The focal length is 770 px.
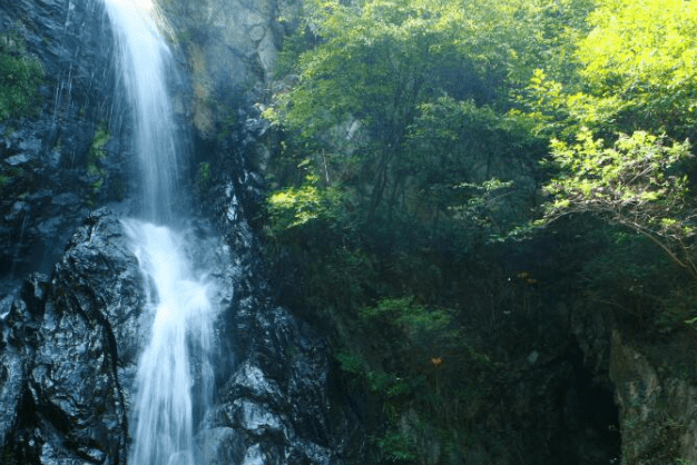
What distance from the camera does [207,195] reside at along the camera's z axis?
20.2 meters

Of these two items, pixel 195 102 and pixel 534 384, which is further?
pixel 195 102

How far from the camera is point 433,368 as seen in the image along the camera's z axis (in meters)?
16.2

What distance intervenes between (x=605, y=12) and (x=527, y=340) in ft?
22.9

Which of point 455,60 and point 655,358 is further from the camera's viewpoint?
point 455,60

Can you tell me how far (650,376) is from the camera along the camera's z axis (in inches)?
519

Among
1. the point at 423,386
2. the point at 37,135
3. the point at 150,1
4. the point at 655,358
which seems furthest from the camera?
the point at 150,1

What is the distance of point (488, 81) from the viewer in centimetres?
1824

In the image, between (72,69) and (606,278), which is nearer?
(606,278)

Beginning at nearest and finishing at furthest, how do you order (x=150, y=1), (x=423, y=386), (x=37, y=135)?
(x=423, y=386)
(x=37, y=135)
(x=150, y=1)

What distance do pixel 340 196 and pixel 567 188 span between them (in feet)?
20.5

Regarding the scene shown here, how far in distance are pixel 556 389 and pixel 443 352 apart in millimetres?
2610

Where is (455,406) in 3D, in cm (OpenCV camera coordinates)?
(228, 369, 1594)

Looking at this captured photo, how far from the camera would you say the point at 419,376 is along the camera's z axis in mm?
16075

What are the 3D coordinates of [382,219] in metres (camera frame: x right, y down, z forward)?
(0.81, -0.28, 17.97)

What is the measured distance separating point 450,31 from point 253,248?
657cm

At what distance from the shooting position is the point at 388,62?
56.1ft

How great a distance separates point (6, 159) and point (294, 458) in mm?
10106

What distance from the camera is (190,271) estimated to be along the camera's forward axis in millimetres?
17874

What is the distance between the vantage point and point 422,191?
17911 millimetres

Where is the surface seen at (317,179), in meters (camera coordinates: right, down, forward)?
(-0.69, -1.21, 18.18)

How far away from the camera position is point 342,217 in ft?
56.3

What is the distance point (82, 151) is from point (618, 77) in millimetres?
12982
